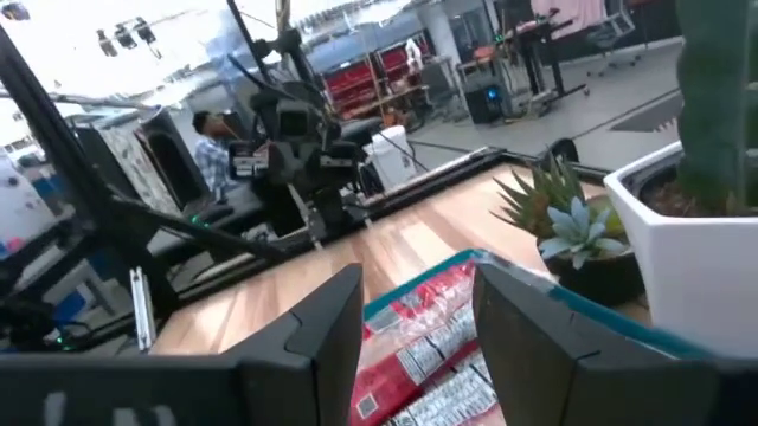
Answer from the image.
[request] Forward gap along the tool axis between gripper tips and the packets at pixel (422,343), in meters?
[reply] roughly 0.148 meters
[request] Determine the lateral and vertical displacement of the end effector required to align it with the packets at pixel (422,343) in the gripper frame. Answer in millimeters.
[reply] right 21 millimeters, down 143 millimeters
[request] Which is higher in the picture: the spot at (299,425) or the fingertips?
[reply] the fingertips
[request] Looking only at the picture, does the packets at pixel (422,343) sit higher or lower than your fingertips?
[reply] lower
